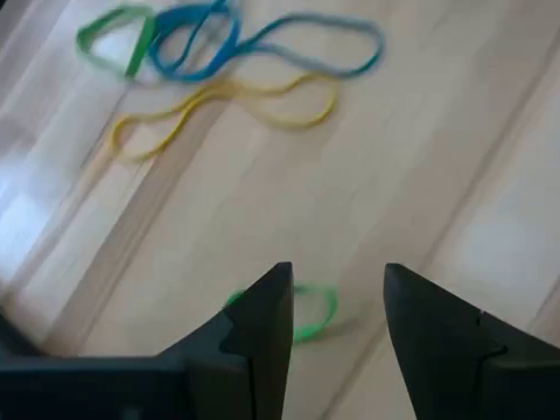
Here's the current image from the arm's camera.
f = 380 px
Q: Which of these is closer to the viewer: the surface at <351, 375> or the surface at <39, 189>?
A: the surface at <351, 375>
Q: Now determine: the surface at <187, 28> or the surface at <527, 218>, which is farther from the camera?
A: The surface at <187, 28> is the farther one.
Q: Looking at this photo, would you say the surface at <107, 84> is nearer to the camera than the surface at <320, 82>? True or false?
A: False.
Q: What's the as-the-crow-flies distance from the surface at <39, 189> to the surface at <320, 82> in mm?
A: Estimated: 197 millimeters.
